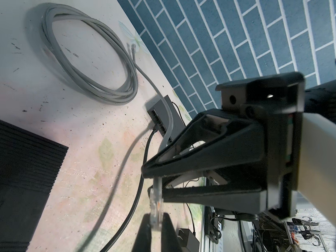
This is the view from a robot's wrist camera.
Question: Give the depth of the surface at (187, 40) relative to the camera.
[a] 86.7 centimetres
[b] 50.7 centimetres
[c] 17.4 centimetres
[d] 29.7 centimetres
Answer: [b] 50.7 centimetres

Question: is the surface at (213, 222) nearer to camera compared to the surface at (265, 87)
[a] No
[b] Yes
Answer: [a] No

Question: how far is the surface at (310, 145) from the surface at (301, 41) in real life
[a] 52.7 centimetres
[b] 91.7 centimetres
[c] 159.3 centimetres
[d] 30.3 centimetres
Answer: [a] 52.7 centimetres

Question: Tell me the distance between the camera and the surface at (310, 145).
[a] 3.8 centimetres
[b] 2.6 centimetres
[c] 5.7 centimetres
[d] 8.4 centimetres
Answer: [d] 8.4 centimetres

Question: Which has the larger distance to the camera, the surface at (301, 41) or the surface at (41, 110)?
[a] the surface at (301, 41)
[b] the surface at (41, 110)
Answer: [a] the surface at (301, 41)

Question: Depth reading at the surface at (121, 230)?
[a] 29.5 centimetres
[b] 67.7 centimetres
[c] 19.5 centimetres
[d] 44.7 centimetres
Answer: [c] 19.5 centimetres

Question: Let me check the distance from the surface at (41, 110) to the surface at (265, 87).
[a] 23.9 centimetres
[b] 89.9 centimetres
[c] 46.4 centimetres
Answer: [a] 23.9 centimetres

